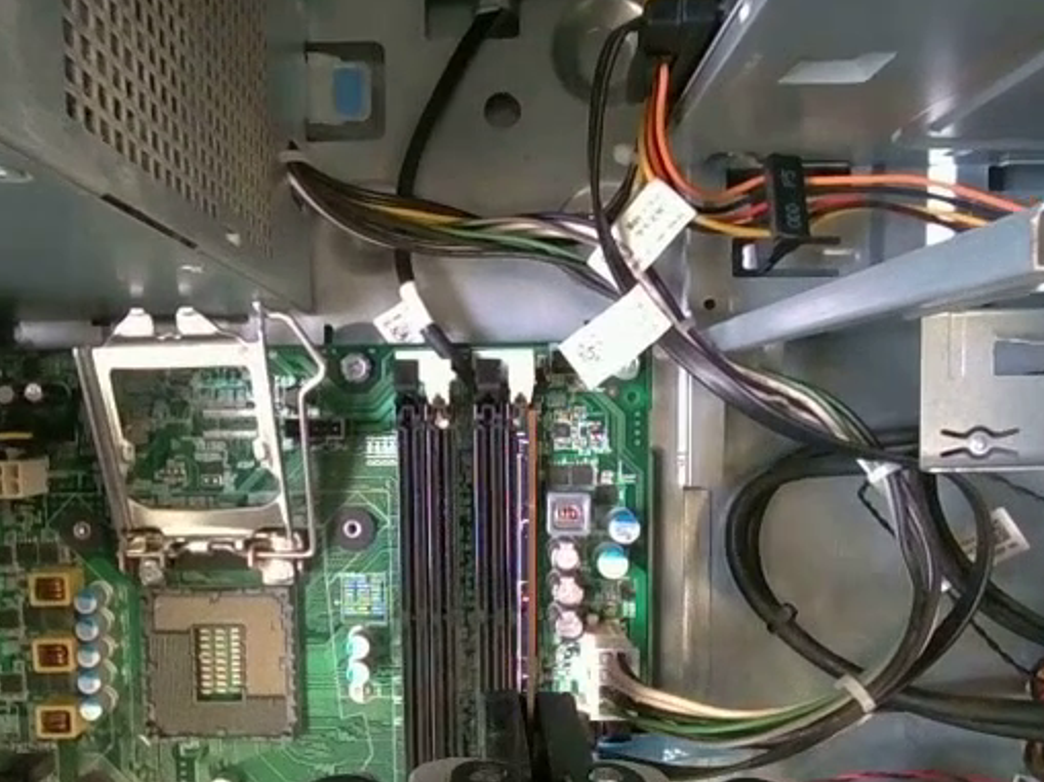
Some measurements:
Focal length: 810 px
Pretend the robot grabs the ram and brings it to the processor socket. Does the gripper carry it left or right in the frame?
left
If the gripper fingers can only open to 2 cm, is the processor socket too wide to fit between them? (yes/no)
Yes.
